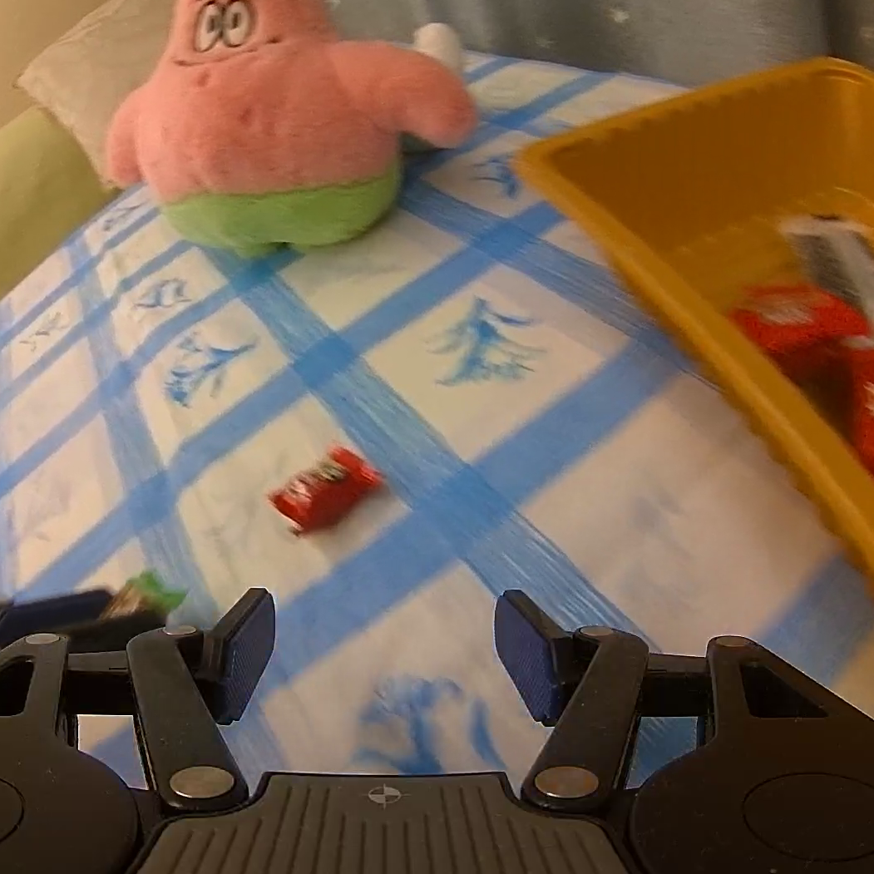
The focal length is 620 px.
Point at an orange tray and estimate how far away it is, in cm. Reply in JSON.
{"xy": [683, 188], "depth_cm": 23.9}
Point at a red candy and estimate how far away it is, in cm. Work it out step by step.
Pixel: (318, 496)
Opposite edges: (289, 519), (365, 461)
Size in the image = √((365 - 289)² + (519 - 461)²) = 96 px
True size ≈ 3.6 cm
Depth = focal length · true size / size in the image = 620 · 3.6 / 96 = 23.2 cm
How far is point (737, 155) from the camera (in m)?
0.233
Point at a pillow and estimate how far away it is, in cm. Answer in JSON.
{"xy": [82, 75], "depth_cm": 101.1}
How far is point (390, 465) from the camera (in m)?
0.244
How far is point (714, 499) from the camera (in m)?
0.182
